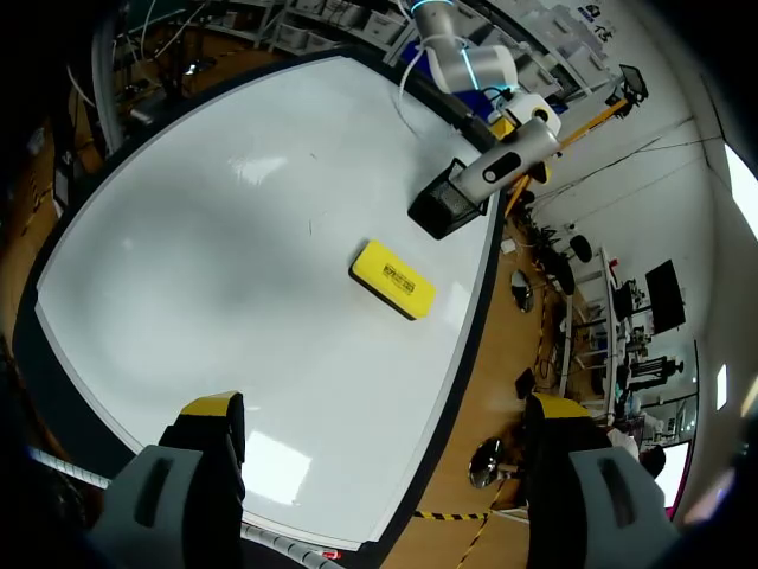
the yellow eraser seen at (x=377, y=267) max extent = 0.109 m
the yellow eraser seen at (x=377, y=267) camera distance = 0.290 m
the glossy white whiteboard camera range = 0.209 m
